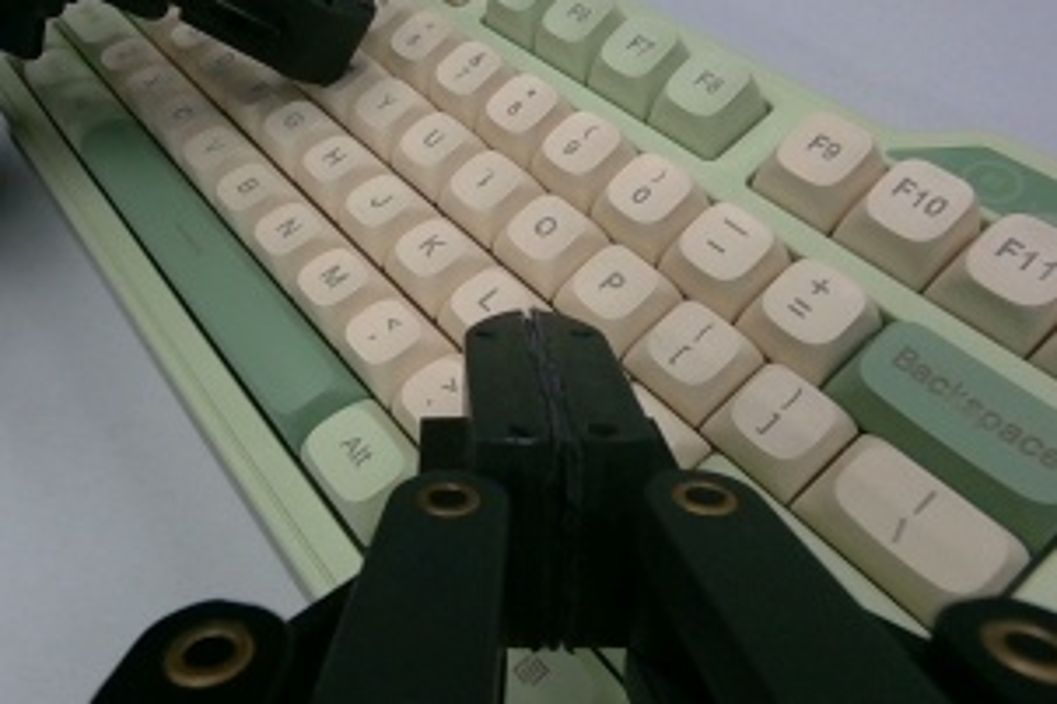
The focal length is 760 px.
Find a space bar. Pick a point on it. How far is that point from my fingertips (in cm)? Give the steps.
Where the fingertips would meet: at (520, 369), depth ≈ 11.2 cm
Space bar: at (299, 383), depth ≈ 14.7 cm
Ahead = object depth - fingertip depth = 14.7 - 11.2 = 3.5 cm
Right of the fingertips ≈ -4.0 cm
Down from the fingertips ≈ 0.5 cm
Distance = sqrt(ahead^2 + right^2 + down^2) = sqrt(3.5^2 + (-4.0)^2 + 0.5^2) = 5.3 cm
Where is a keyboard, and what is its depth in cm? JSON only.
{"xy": [890, 306], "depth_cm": 13.0}
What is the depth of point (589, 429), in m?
0.072
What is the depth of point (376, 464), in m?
0.134
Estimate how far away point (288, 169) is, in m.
0.184
